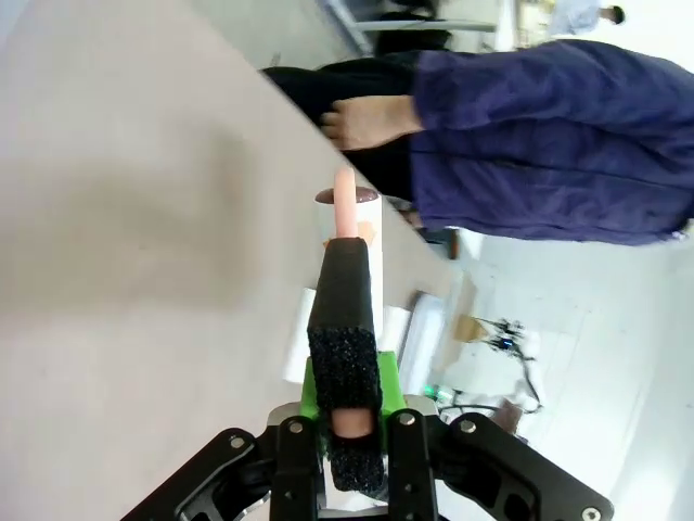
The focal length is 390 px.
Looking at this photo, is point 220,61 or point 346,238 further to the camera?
point 220,61

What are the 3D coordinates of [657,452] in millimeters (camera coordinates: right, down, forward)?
(2457, 1386, 2272)

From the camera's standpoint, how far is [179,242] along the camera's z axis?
24.1 centimetres

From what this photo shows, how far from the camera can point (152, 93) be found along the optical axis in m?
0.187

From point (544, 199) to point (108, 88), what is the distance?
0.574 meters

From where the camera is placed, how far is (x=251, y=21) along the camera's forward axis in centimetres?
127.5

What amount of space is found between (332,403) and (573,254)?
3927mm

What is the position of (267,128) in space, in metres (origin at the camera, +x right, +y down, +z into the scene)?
(-0.069, -0.120, 0.288)

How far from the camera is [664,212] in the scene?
486 millimetres

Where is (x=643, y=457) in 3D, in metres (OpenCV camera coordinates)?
(2.522, 1.539, 2.505)

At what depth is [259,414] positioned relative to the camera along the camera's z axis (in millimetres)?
380

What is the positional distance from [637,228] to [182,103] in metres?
0.661

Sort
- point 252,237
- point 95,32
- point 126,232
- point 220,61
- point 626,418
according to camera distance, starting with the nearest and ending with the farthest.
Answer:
point 95,32 < point 126,232 < point 220,61 < point 252,237 < point 626,418

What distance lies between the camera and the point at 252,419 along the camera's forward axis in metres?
0.370

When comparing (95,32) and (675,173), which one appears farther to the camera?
(675,173)

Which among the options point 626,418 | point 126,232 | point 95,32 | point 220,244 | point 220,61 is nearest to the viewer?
point 95,32

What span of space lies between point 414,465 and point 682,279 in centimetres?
386.1

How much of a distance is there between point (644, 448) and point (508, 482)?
12.448 feet

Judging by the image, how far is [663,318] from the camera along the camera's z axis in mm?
2922

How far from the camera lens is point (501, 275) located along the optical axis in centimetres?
371.0

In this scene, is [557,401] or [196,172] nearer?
[196,172]

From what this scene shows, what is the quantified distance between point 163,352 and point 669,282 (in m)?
4.124

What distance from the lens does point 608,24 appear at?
2.079m
